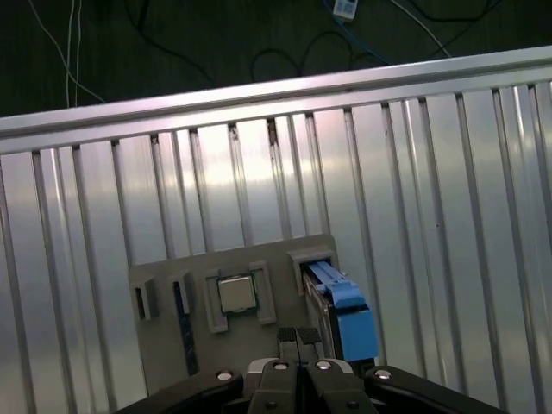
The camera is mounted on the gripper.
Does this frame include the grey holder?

Yes

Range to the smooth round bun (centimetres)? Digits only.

No smooth round bun in this image

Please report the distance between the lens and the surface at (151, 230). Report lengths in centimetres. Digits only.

34.6

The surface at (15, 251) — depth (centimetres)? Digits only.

34.1

